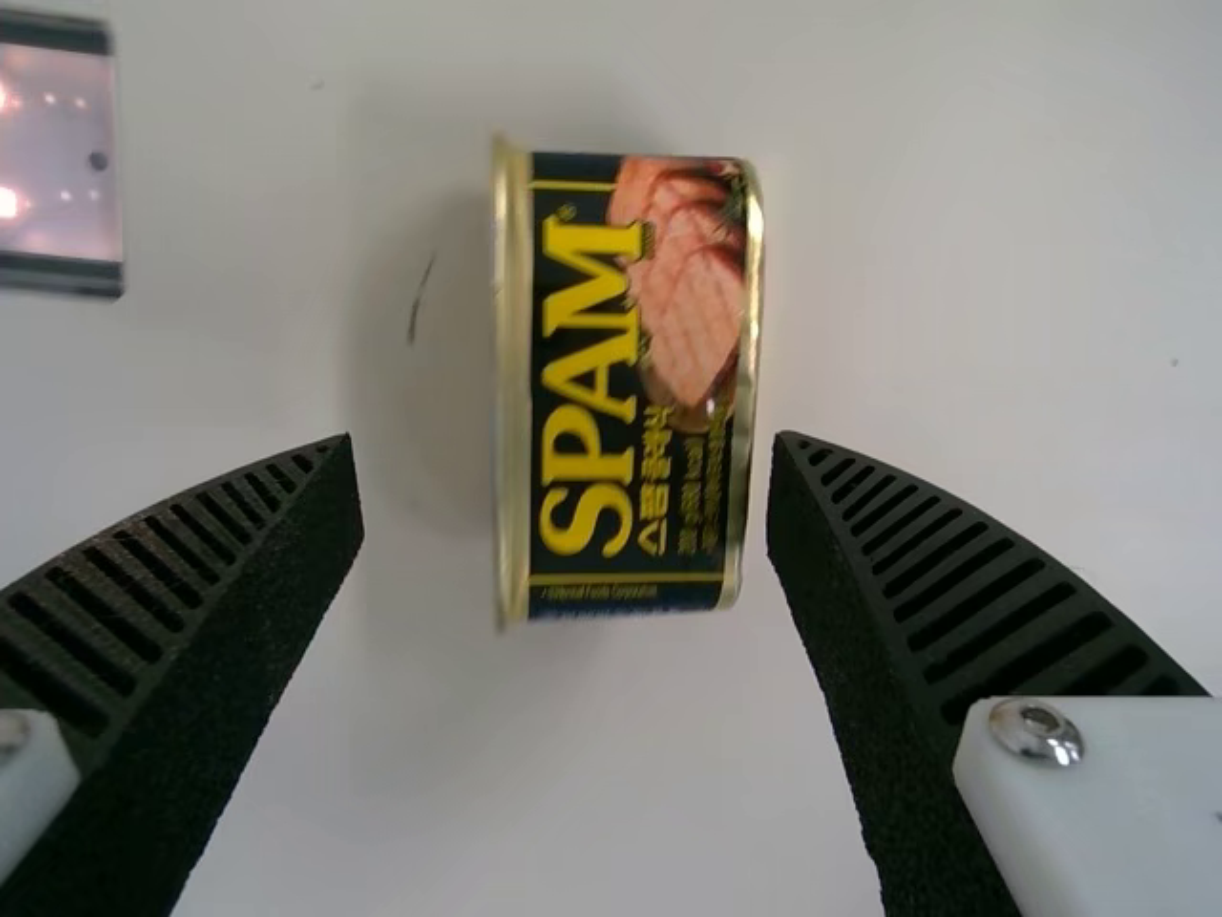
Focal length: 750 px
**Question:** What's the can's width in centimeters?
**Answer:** 4.7

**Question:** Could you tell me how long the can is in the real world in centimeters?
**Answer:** 8.6

